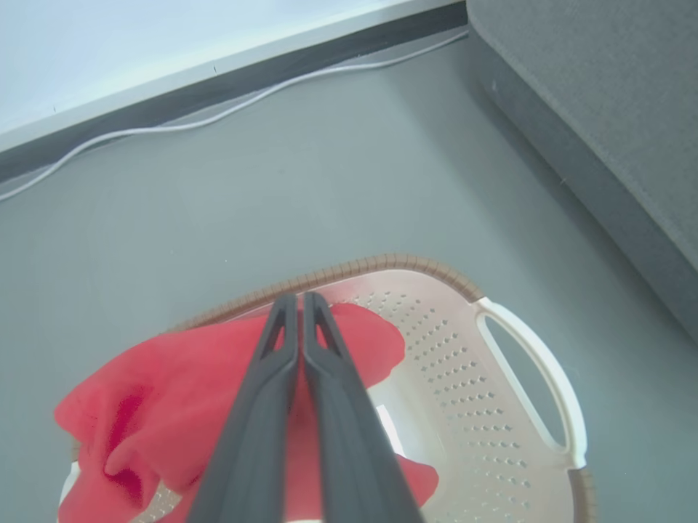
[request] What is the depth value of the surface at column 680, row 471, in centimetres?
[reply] 37.9
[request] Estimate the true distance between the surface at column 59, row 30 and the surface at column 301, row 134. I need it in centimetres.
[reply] 31.7
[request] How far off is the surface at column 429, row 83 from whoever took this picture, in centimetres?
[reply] 58.9
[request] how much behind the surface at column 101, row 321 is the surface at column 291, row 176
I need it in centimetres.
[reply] 10.3
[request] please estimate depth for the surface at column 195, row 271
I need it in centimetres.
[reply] 43.3
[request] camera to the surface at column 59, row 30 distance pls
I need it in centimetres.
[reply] 36.4
